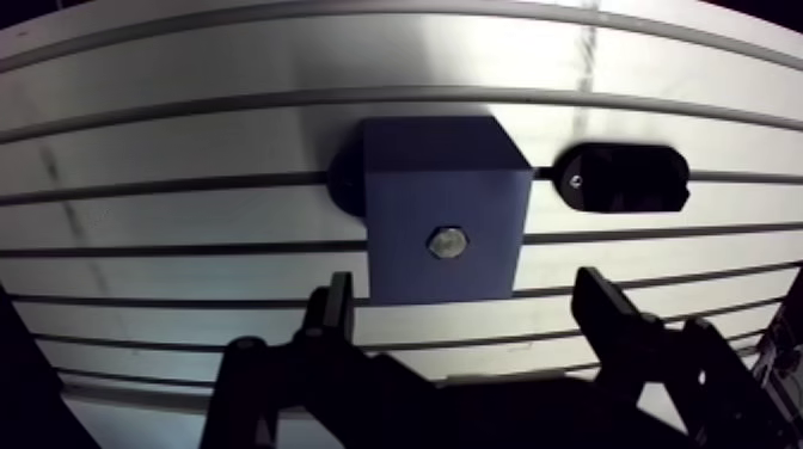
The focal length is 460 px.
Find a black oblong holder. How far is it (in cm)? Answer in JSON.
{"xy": [614, 178], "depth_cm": 24.7}
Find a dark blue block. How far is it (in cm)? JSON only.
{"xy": [447, 167], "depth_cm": 19.5}
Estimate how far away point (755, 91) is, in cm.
23.8
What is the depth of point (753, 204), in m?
0.292
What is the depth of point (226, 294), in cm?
31.7
